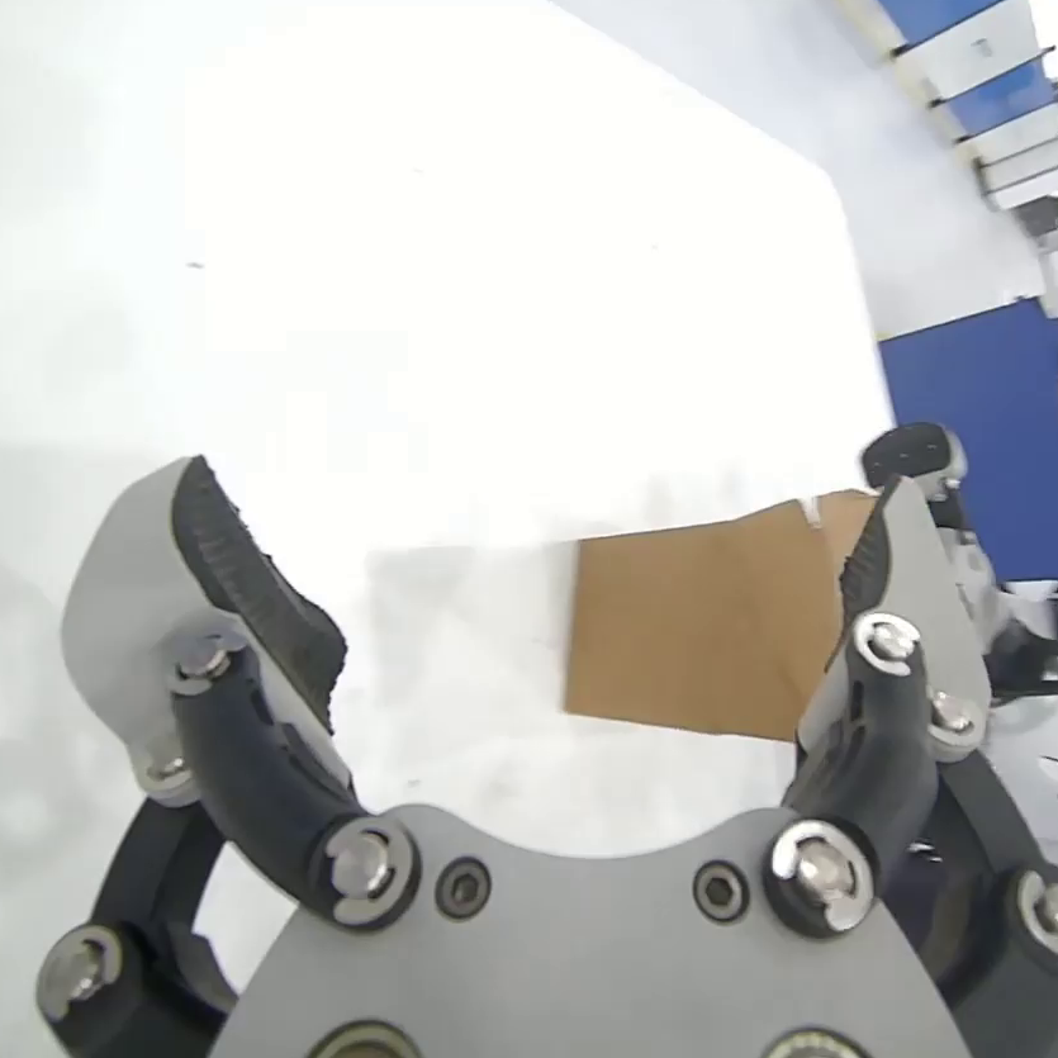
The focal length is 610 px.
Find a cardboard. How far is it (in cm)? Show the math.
Location: (715, 626)
Edges: (706, 731), (726, 522)
Size in the image = √((726 - 706)² + (731 - 522)²) = 210 px
True size ≈ 8.2 cm
Distance from the camera = focal length · true size / size in the image = 610 · 8.2 / 210 = 23.8 cm
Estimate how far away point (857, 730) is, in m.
0.076
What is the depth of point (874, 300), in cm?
303.9
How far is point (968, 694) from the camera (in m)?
0.083
